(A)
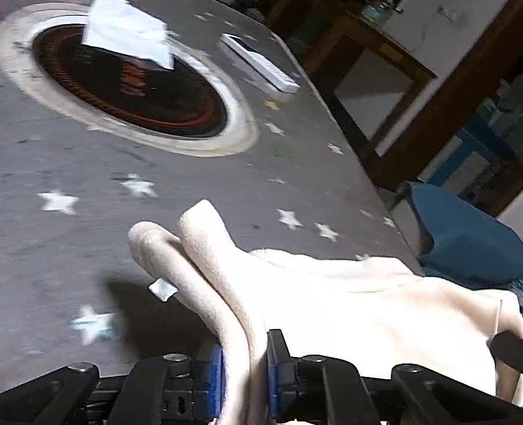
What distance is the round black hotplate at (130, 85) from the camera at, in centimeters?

approximately 41.7 centimetres

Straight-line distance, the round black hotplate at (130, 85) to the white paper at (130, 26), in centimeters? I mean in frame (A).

approximately 15.7 centimetres

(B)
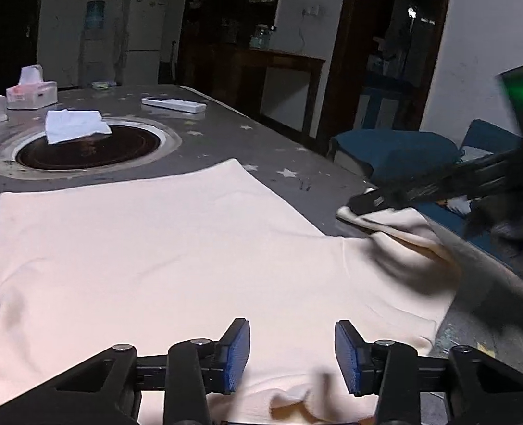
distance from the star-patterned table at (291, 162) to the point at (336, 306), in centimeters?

approximately 30.5 centimetres

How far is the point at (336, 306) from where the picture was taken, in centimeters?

approximately 23.0 centimetres

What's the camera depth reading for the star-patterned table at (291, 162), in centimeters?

approximately 50.4 centimetres

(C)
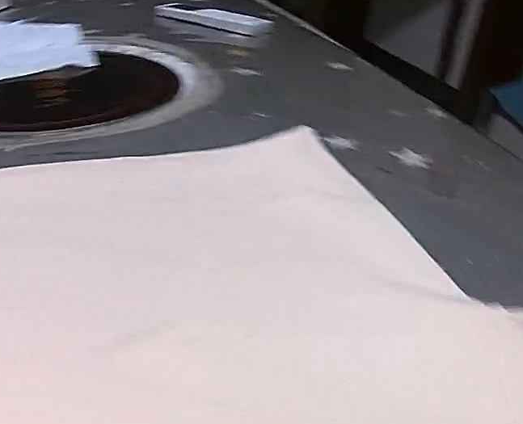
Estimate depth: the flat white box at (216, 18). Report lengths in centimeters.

approximately 71.7 centimetres

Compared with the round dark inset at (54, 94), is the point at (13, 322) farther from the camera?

no

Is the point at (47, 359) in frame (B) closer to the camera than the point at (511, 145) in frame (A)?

yes

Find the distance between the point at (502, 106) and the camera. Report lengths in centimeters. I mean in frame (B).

approximately 145.2 centimetres

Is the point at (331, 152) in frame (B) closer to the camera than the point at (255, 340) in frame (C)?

no

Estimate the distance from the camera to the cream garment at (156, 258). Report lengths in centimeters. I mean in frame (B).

approximately 25.7 centimetres

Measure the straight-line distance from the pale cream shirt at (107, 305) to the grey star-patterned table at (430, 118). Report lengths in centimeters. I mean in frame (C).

approximately 35.8 centimetres

